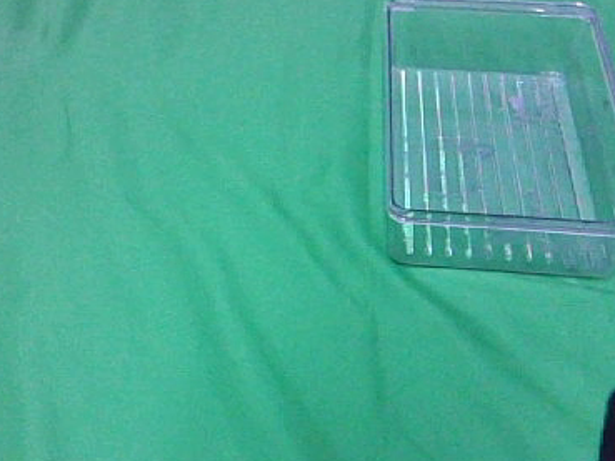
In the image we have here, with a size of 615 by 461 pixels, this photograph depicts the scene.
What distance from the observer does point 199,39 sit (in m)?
0.578

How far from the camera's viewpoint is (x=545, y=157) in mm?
517

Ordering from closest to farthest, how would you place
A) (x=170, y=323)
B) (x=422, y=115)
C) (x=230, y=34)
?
1. (x=170, y=323)
2. (x=422, y=115)
3. (x=230, y=34)

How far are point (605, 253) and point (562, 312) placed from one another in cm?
3.8

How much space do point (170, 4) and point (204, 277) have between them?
25.3 centimetres

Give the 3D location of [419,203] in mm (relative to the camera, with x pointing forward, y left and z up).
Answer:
(487, -65, 16)

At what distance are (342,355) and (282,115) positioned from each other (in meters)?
0.181

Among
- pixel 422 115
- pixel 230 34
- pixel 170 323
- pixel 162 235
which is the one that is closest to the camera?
pixel 170 323

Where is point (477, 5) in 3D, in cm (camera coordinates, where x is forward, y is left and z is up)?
(54.7, -11.1, 14.7)

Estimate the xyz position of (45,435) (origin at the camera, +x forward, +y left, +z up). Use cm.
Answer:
(38.0, 12.2, -9.6)

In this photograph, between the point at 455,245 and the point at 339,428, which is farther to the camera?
the point at 455,245

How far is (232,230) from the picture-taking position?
1.531 ft

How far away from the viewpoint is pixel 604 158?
19.08 inches

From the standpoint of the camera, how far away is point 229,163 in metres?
0.500

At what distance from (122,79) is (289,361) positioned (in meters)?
0.243

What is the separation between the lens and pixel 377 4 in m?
0.613

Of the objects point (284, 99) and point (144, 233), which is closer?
point (144, 233)

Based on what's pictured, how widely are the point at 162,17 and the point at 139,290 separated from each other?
9.57 inches

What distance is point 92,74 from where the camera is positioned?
54.7 cm

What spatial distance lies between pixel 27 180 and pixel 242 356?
177 millimetres

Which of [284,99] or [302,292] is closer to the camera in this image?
[302,292]

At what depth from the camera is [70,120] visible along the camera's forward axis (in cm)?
51.8

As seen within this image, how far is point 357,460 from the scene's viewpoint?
0.381 metres
